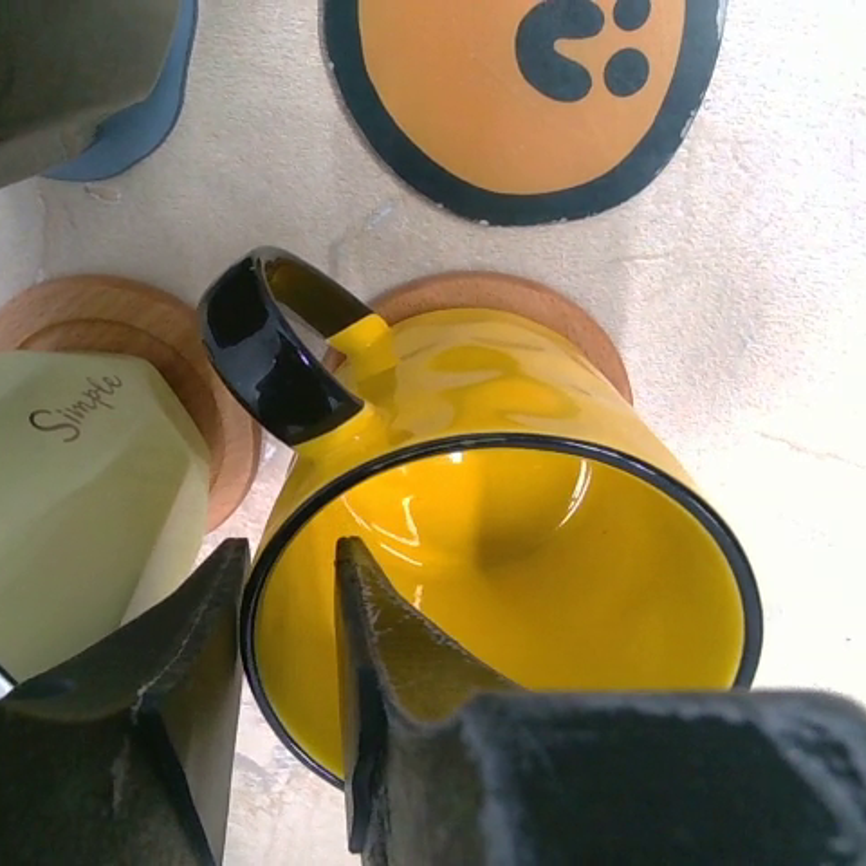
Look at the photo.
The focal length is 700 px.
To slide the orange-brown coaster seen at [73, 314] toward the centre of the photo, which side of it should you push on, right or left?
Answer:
left
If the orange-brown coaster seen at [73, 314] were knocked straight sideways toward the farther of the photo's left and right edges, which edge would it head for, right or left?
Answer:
right
